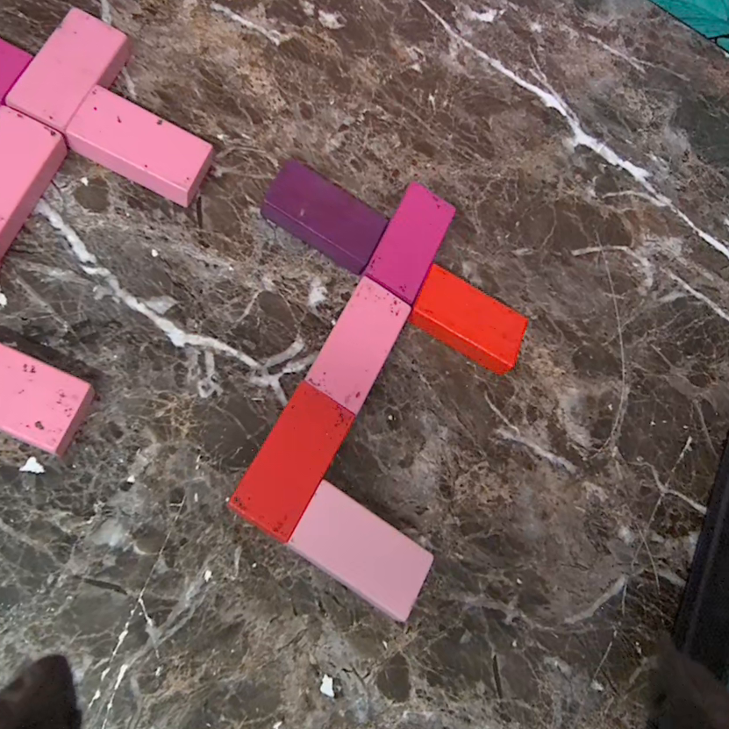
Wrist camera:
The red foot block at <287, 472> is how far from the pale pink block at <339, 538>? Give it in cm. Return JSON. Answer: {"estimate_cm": 3.5}
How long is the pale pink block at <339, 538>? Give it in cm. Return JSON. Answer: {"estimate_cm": 5.9}
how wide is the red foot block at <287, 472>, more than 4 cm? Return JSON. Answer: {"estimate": false}
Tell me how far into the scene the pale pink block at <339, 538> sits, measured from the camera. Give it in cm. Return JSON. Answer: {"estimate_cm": 25.7}
